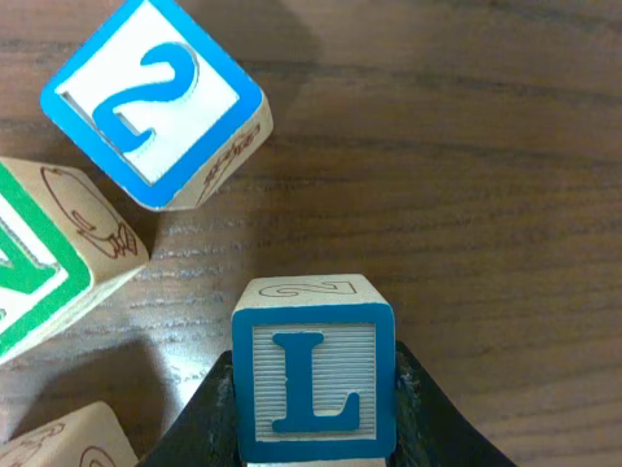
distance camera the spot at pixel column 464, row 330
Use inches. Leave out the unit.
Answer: 4.4
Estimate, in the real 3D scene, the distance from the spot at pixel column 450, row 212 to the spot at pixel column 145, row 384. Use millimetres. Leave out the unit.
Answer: 90
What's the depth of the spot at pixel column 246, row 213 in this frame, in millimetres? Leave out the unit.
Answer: 106
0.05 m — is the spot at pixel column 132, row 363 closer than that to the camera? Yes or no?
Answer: no
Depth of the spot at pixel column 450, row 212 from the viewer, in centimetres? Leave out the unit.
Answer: 10.9
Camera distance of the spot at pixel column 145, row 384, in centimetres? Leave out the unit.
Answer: 10.8
